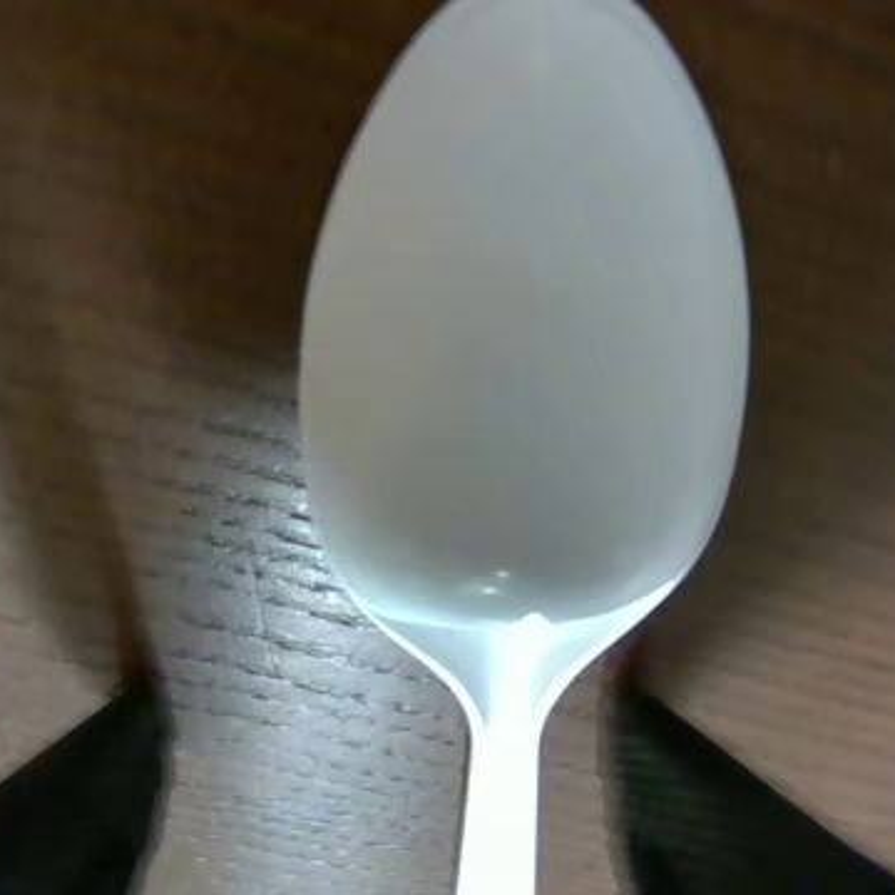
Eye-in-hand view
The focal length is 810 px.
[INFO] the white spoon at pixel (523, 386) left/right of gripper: Right.
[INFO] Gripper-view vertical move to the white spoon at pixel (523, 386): Up.
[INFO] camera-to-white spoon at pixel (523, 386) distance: 0.064 m.
